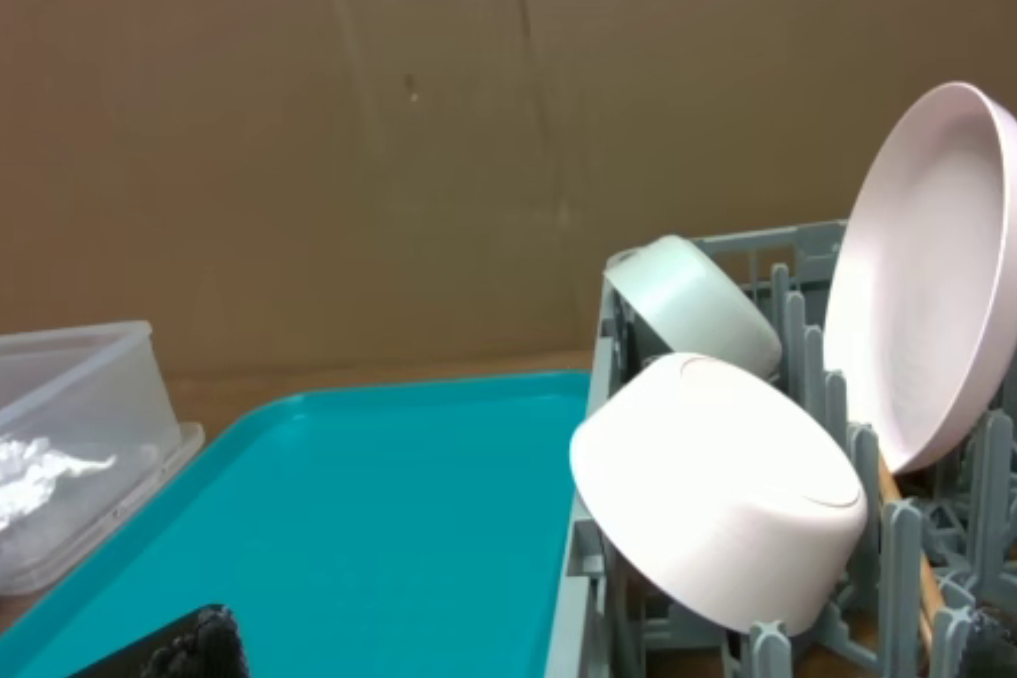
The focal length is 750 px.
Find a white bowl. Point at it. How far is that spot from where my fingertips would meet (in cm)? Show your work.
Where the fingertips would meet: at (595, 649), depth ≈ 9.5 cm
White bowl: at (713, 473), depth ≈ 24.7 cm
Ahead = object depth − fingertip depth = 24.7 − 9.5 = 15.2 cm
Right of the fingertips ≈ 3.9 cm
Down from the fingertips ≈ -0.2 cm
Straight-line distance = √(ahead² + right² + down²) = √(15.2² + 3.9² + (-0.2)²) = 15.7 cm
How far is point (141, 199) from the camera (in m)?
0.66
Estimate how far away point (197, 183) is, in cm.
64.8
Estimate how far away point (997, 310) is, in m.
0.26
